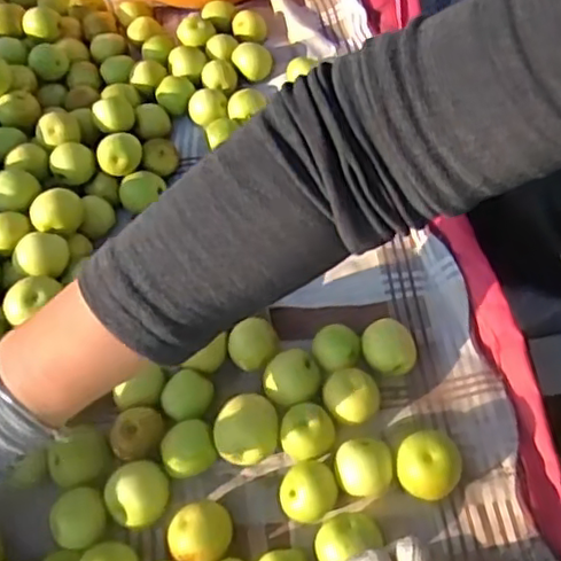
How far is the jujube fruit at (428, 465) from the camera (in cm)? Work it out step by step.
Edge pixels: (429, 429), (429, 503)
True size ≈ 4.3 cm
Size in pixels = 503 - 429 = 74 px
Focal length ≈ 700 px
Depth = focal length * true size / size in pixels = 700 * 4.3 / 74 = 40.7 cm
